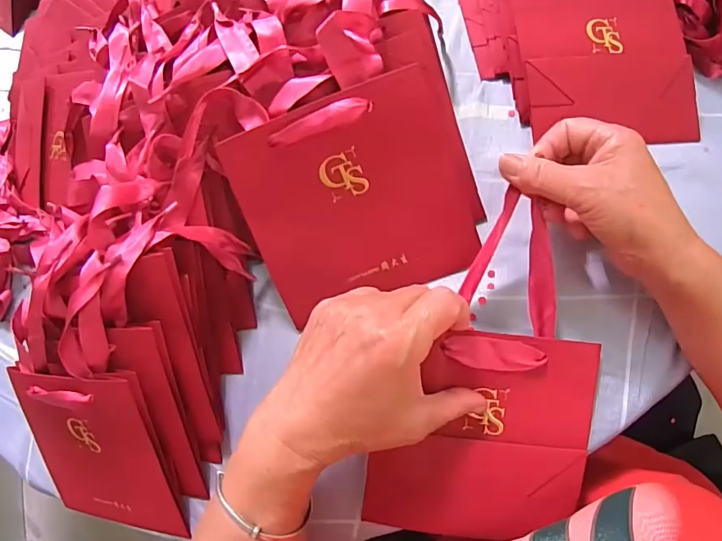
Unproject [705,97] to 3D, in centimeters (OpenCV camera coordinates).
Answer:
(27.8, -14.4, 32.5)

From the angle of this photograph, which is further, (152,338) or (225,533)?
(152,338)

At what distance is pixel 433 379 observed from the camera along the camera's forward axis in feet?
0.99

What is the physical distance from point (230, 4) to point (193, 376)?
279mm

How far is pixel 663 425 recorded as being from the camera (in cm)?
43.9

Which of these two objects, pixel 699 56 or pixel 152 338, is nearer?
pixel 152 338

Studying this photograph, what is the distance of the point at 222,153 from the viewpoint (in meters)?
0.31

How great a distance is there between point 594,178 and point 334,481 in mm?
247

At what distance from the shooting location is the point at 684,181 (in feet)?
1.02

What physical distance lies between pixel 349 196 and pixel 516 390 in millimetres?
161

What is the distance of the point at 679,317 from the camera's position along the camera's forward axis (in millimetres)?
256

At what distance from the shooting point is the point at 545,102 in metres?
0.33

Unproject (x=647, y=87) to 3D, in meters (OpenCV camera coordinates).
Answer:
(0.212, -0.139, 0.317)

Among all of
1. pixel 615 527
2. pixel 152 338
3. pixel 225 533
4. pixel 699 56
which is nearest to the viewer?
pixel 615 527

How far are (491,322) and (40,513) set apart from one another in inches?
67.59

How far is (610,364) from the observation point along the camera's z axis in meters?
0.29

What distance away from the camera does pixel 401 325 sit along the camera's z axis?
0.25 m

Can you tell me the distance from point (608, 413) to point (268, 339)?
0.777 ft

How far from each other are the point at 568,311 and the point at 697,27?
27.1cm

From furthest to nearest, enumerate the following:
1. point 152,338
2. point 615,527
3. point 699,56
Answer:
point 699,56 > point 152,338 > point 615,527

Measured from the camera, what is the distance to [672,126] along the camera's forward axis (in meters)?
0.32

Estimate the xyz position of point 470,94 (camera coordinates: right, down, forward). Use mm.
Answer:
(82, -137, 368)
